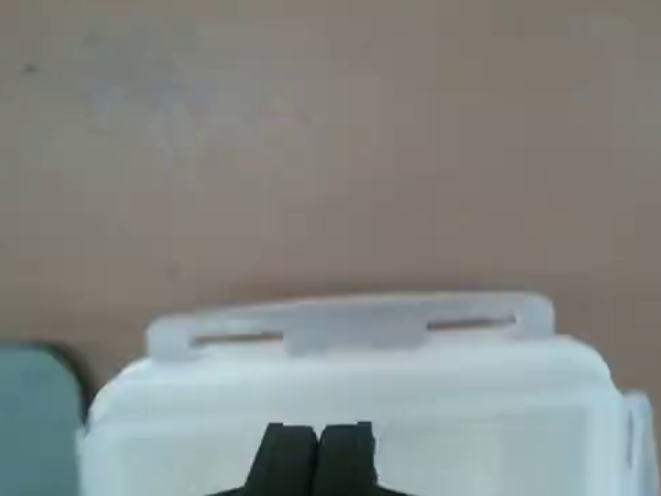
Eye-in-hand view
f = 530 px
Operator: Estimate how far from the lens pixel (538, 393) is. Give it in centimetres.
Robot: 22.6 cm
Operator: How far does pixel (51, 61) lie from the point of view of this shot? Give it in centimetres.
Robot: 31.6 cm
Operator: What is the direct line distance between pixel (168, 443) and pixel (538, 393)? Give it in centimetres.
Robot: 16.0 cm
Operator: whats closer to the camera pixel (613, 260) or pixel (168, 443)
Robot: pixel (168, 443)
